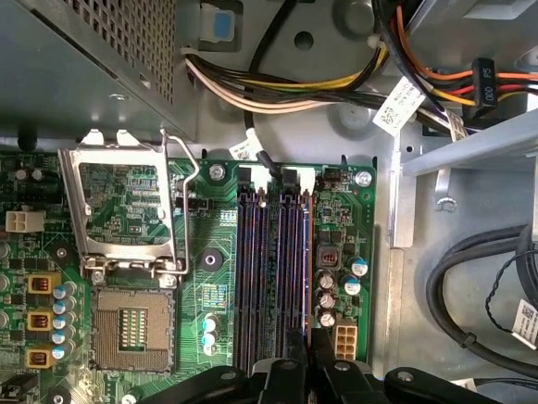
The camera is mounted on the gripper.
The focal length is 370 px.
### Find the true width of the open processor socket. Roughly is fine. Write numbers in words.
Four centimetres.

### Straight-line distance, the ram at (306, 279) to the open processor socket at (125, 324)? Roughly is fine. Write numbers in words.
Nine centimetres.

